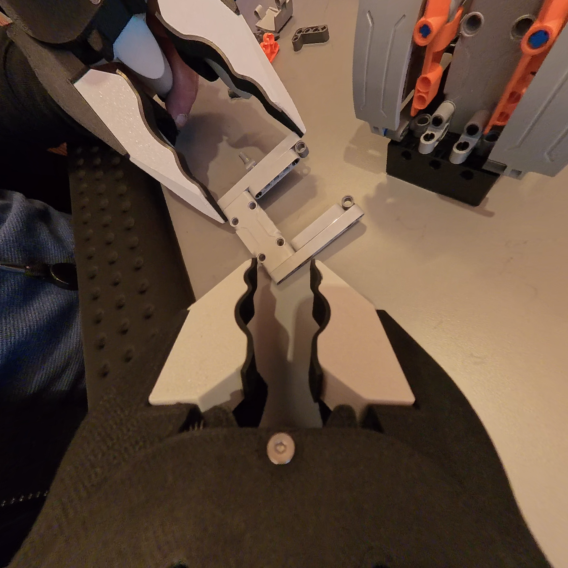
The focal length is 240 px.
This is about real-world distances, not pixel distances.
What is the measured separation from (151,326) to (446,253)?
7.58 inches

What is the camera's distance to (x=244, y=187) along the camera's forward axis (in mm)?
168

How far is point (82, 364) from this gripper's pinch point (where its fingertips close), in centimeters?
22.9

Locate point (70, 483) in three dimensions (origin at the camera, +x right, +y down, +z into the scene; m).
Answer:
(-0.042, 0.040, 0.047)

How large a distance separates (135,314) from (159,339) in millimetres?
117

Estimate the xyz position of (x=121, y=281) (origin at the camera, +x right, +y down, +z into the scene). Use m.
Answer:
(-0.130, -0.002, 0.190)

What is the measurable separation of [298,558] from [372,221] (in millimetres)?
152

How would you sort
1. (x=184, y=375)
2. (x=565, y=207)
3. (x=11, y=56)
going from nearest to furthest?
(x=184, y=375) → (x=565, y=207) → (x=11, y=56)

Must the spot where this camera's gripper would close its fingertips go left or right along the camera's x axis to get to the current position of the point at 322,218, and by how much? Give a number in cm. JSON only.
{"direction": "right", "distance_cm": 2.5}

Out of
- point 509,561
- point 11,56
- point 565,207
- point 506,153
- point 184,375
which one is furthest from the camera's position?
point 11,56

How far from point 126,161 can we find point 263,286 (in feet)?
0.656

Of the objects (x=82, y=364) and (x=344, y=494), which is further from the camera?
(x=82, y=364)

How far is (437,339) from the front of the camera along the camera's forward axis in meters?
0.123

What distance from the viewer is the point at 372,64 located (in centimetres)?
10.0

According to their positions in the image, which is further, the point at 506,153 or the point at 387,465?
the point at 506,153

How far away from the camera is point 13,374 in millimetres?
181

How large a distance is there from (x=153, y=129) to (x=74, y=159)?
21.5 cm

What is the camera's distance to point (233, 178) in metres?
0.206

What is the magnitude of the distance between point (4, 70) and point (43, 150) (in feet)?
0.246

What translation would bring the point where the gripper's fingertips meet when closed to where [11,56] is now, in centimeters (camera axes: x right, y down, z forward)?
(-25.2, -19.5, 6.7)

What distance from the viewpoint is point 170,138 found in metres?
0.190

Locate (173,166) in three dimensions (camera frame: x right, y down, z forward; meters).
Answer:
(-0.067, -0.071, 0.145)

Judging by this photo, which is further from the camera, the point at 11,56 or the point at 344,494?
the point at 11,56

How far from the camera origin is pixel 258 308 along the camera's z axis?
0.539ft

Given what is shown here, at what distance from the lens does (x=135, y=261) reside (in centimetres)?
19.0

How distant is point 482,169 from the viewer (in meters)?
0.113

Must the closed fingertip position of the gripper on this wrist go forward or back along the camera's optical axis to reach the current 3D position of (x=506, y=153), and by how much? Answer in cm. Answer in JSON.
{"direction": "back", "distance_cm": 5.7}
